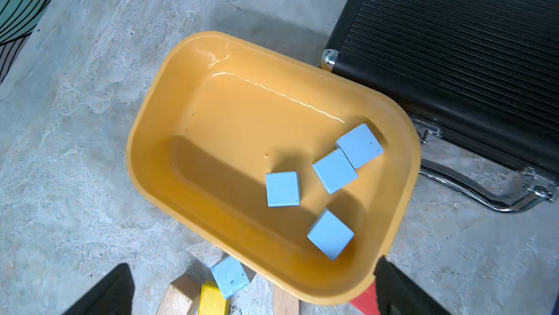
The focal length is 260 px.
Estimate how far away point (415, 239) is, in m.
0.240
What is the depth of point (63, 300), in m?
0.313
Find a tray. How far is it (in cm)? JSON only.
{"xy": [150, 143], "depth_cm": 27.5}
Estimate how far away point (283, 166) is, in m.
0.275
